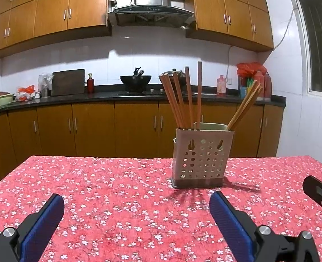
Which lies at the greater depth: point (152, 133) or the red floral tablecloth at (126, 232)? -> point (152, 133)
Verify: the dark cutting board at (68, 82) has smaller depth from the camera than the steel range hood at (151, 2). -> nope
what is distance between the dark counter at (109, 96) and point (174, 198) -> 1.35 meters
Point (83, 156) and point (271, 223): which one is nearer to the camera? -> point (271, 223)
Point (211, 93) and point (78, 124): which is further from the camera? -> point (211, 93)
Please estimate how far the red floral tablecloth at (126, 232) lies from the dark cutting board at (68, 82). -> 1.98 meters
